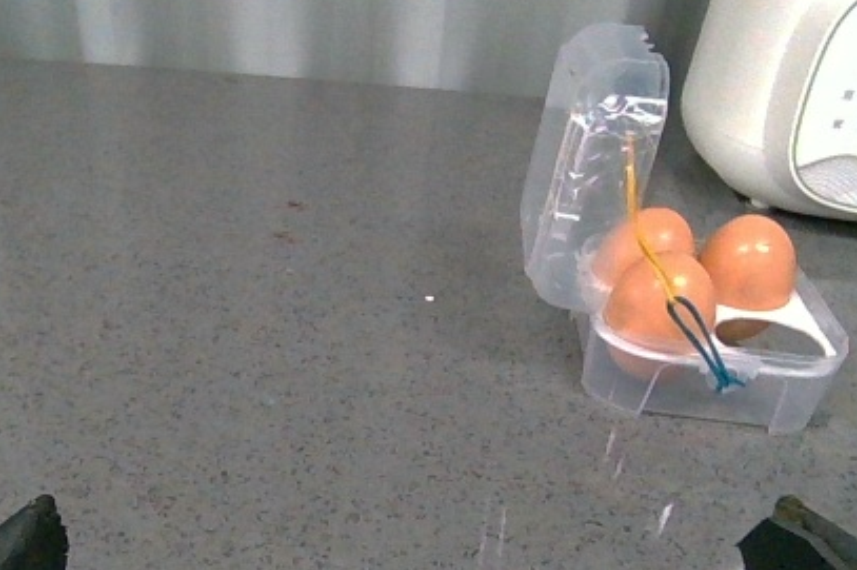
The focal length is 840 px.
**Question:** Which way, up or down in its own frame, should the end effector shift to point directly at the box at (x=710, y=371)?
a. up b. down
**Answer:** b

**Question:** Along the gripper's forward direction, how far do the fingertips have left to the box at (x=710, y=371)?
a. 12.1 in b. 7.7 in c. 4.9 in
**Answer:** b

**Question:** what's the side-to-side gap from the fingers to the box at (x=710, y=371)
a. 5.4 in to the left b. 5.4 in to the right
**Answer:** b

